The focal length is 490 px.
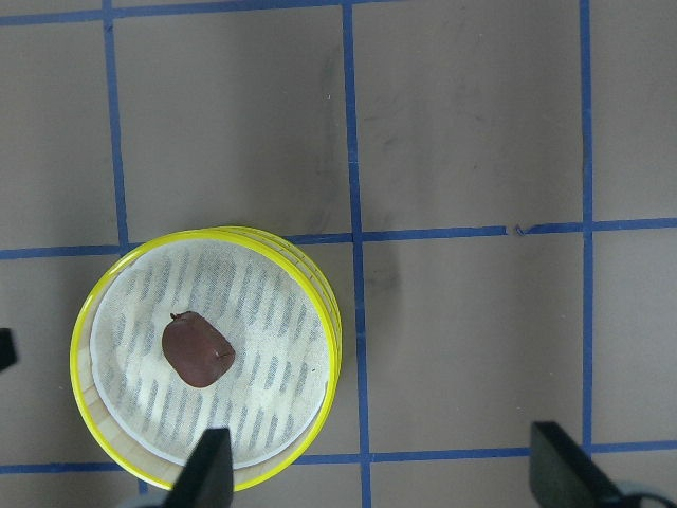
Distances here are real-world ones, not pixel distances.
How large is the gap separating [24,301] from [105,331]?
0.164 meters

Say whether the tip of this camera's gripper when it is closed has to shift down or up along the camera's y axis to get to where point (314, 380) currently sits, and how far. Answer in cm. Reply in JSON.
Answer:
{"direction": "down", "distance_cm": 5.4}

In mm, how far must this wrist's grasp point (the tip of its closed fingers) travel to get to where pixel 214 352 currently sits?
275

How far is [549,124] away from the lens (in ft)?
1.624

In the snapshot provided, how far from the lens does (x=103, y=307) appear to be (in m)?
0.415

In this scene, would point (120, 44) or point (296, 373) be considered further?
point (120, 44)

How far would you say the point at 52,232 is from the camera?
513mm

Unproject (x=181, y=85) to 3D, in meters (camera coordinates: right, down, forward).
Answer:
(-0.167, -0.169, 0.498)

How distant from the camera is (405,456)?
20.80 inches

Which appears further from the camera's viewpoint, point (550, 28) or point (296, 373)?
point (550, 28)

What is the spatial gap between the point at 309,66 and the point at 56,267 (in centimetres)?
33.9

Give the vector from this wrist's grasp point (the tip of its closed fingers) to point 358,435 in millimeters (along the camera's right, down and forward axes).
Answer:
(3, 139, 367)

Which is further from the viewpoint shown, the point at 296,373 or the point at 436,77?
the point at 436,77

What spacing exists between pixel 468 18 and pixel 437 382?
375mm

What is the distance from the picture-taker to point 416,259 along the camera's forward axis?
509mm

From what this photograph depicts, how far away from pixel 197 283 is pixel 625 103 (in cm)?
45.4

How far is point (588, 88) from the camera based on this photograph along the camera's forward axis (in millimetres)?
491

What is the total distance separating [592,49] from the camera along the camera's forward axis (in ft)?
1.601

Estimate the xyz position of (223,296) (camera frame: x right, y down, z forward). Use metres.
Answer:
(-0.106, 0.040, 0.429)

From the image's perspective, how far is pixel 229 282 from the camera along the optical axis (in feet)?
1.402

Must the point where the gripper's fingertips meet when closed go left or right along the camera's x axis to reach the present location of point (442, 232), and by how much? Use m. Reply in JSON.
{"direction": "right", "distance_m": 0.090}

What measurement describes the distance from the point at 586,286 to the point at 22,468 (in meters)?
0.642

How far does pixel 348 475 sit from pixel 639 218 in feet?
1.342

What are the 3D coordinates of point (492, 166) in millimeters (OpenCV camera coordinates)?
(151, -86, 500)

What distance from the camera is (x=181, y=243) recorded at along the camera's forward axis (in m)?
0.424
